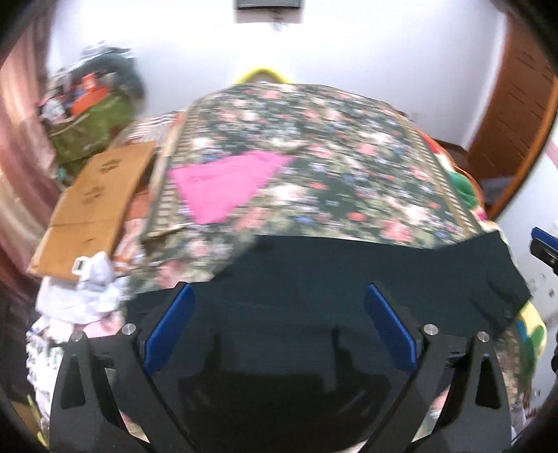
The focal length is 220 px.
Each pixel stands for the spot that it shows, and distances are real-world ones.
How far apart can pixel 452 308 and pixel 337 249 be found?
177 millimetres

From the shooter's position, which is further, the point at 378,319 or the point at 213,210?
the point at 213,210

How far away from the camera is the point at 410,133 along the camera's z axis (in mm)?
507

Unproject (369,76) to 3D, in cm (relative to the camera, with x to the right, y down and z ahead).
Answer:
(64.2, -106.4, 116.2)

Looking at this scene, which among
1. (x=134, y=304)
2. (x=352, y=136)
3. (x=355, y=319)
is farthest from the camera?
(x=352, y=136)

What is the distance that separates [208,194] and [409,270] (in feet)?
1.25

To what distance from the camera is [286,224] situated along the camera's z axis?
1.044 feet

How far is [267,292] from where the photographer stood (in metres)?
0.21

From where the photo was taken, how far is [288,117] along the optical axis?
590mm

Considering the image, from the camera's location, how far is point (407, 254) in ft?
0.85

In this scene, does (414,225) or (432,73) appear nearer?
(414,225)

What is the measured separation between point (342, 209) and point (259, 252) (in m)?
0.17

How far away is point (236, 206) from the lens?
40.0 cm

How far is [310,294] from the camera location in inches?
8.27

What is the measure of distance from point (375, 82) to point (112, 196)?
1679 millimetres

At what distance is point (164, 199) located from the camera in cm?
40.1

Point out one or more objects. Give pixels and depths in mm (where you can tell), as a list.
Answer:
- floral cover [314, 146]: 430 mm
- brown cardboard sheet [94, 202]
- folded pink garment [227, 181]: 445 mm

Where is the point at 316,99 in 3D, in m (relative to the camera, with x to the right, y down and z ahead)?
(0.119, -0.414, 0.613)
